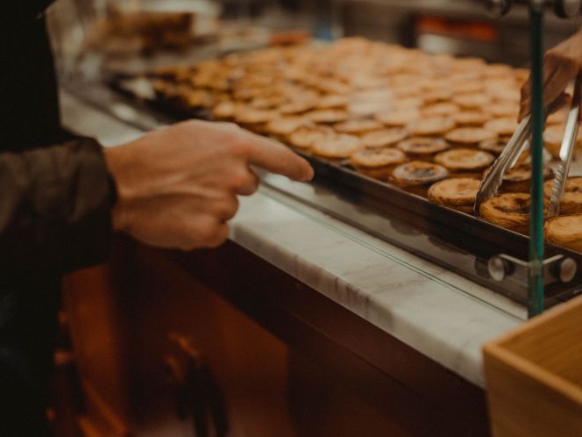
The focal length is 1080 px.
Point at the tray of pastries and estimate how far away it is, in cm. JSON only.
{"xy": [431, 143], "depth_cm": 142.5}
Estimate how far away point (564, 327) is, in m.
0.933
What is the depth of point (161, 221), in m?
1.054
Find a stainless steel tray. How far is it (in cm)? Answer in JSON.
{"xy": [467, 230], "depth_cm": 114.8}
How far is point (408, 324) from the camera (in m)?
1.062
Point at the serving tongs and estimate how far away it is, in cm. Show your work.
Position in the image: (522, 145)
Edges: (473, 208), (580, 97)
Apparent span = √((580 - 473)² + (208 - 97)²) = 154 px
Actual span ≈ 16.0 cm
Depth = focal length × actual span / apparent span = 1080 × 16.0 / 154 = 112.2 cm
